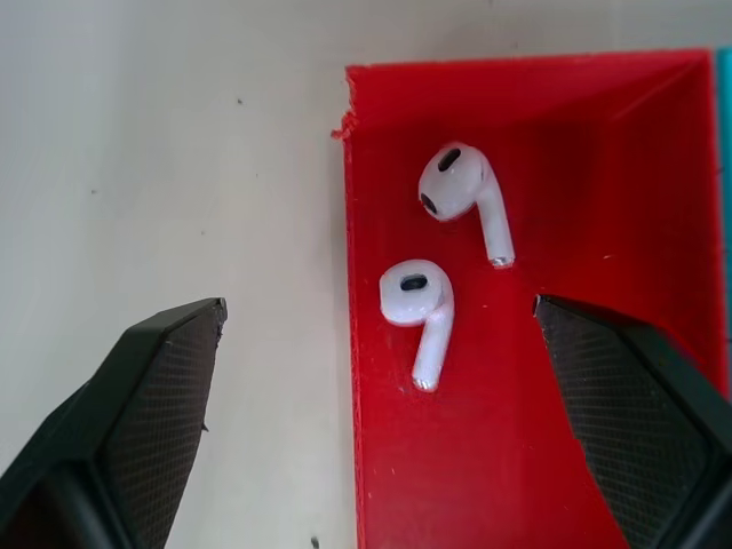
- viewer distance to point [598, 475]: 7.8 centimeters.
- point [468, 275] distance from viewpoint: 13.2 centimeters.
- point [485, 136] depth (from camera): 13.2 centimeters.
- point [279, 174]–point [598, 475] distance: 10.6 centimeters.
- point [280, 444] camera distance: 12.6 centimeters.
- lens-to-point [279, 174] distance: 13.2 centimeters.
